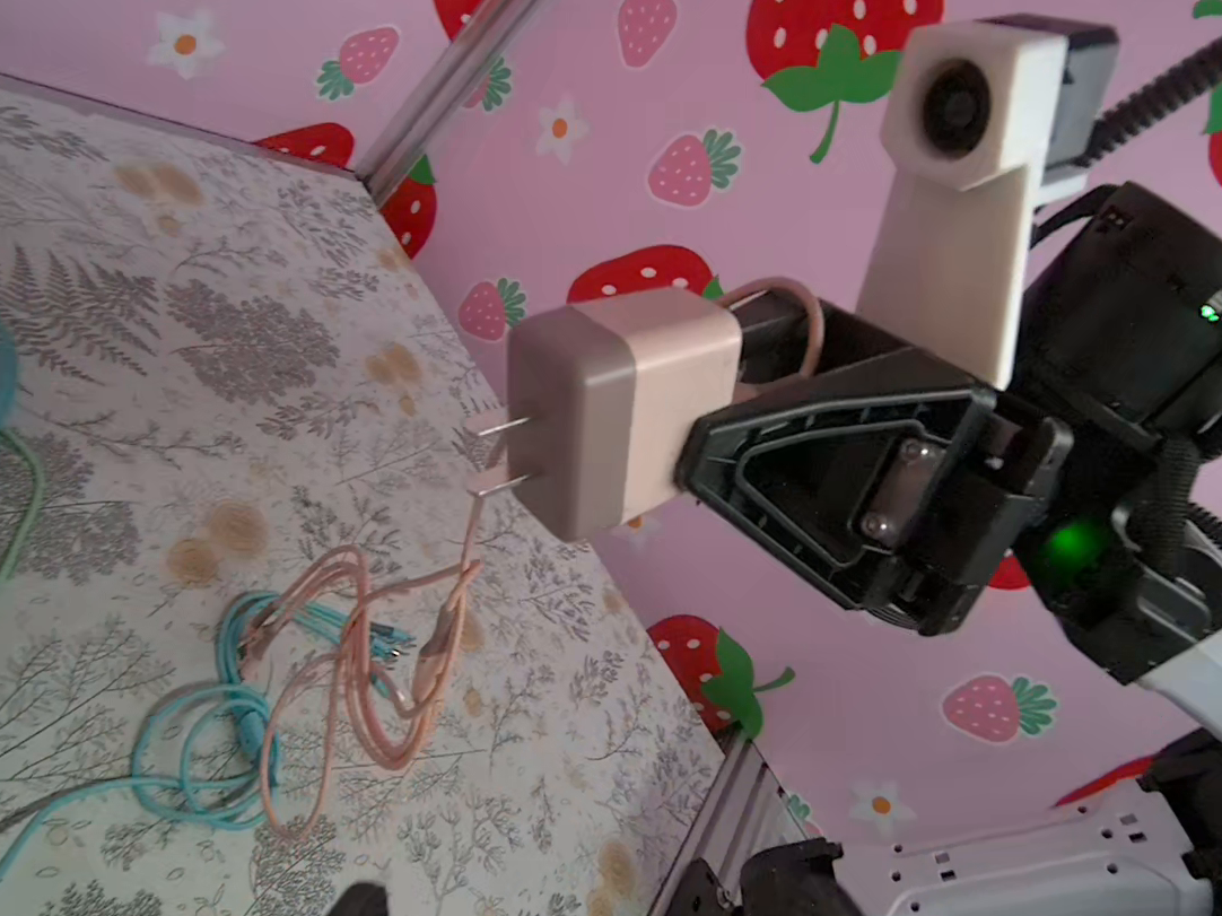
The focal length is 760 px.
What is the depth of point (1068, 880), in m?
0.431
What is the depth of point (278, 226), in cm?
67.2
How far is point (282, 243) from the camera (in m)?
0.663
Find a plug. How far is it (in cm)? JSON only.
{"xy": [625, 366], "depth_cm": 15.2}
